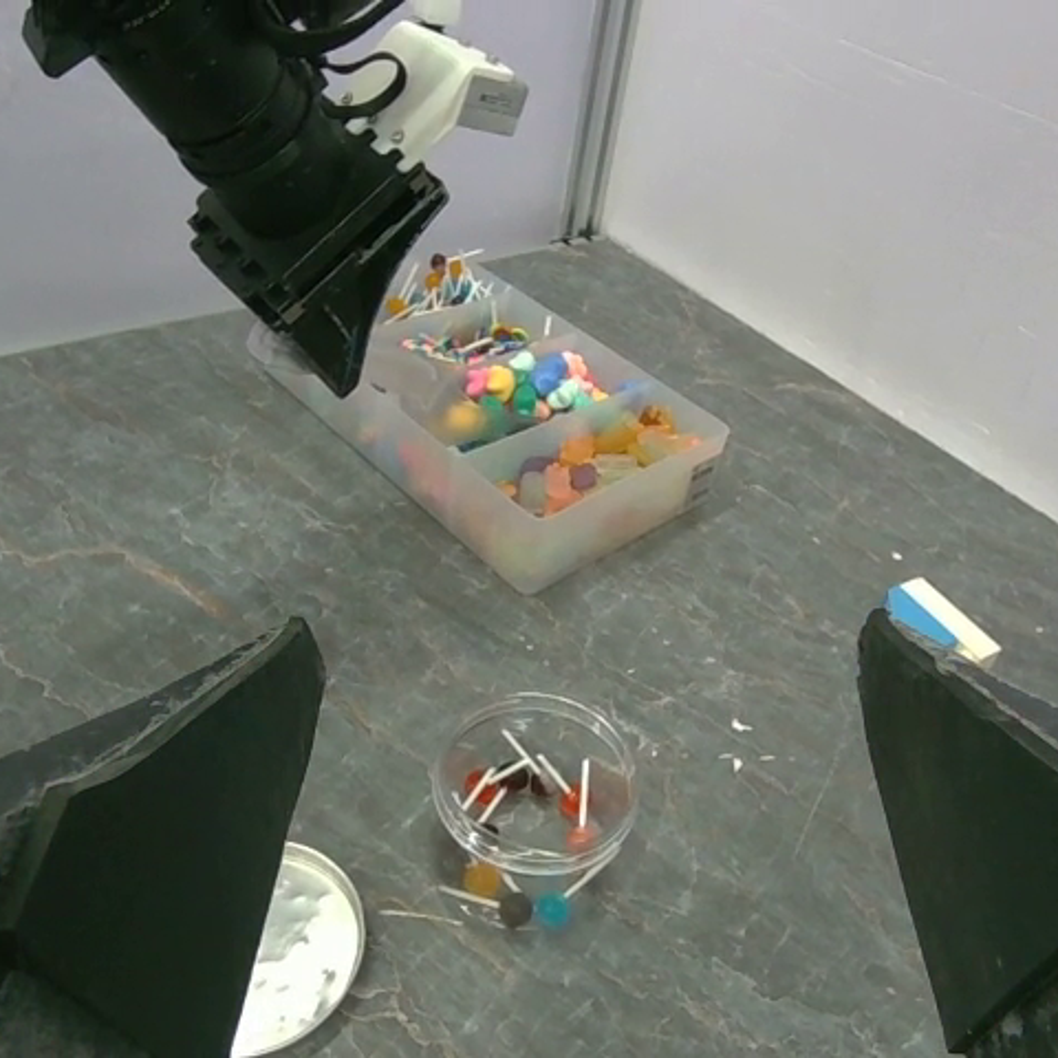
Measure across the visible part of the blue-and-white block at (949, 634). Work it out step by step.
Actual size ≈ 6.4 cm
Opposite edges: (896, 587), (985, 666)
Size in the image = sqrt((985 - 896)^2 + (666 - 587)^2) = 119 px
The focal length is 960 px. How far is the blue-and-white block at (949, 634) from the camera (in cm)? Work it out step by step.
Distance = focal length * actual size / size in the image = 960 * 6.4 / 119 = 51.6 cm
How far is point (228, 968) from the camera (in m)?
0.112
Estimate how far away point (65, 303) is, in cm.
72.4
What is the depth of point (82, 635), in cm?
46.7
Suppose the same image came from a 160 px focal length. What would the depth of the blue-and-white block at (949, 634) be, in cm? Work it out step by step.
Distance = focal length * actual size / size in the image = 160 * 6.4 / 119 = 8.6 cm
